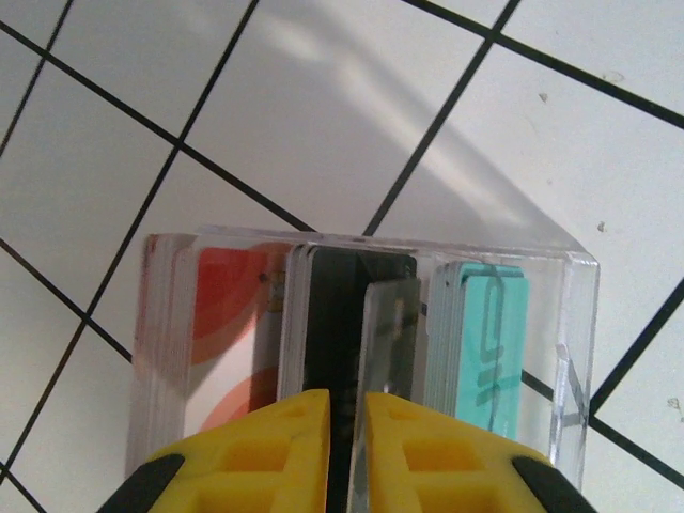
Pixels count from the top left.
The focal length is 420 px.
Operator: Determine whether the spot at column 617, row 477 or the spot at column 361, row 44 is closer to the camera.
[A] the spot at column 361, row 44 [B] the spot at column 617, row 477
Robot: [B] the spot at column 617, row 477
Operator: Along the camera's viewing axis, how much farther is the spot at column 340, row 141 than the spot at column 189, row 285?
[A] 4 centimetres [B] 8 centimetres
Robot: [B] 8 centimetres
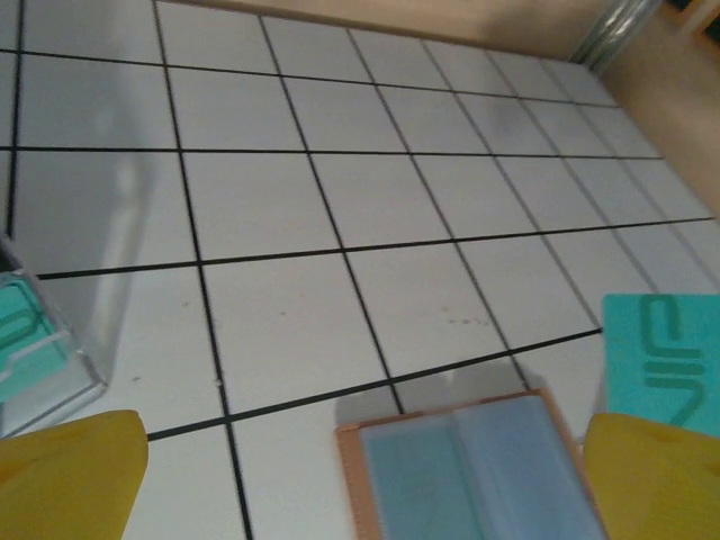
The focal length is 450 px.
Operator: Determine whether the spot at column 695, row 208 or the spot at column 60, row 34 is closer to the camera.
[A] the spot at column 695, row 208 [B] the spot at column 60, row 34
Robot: [B] the spot at column 60, row 34
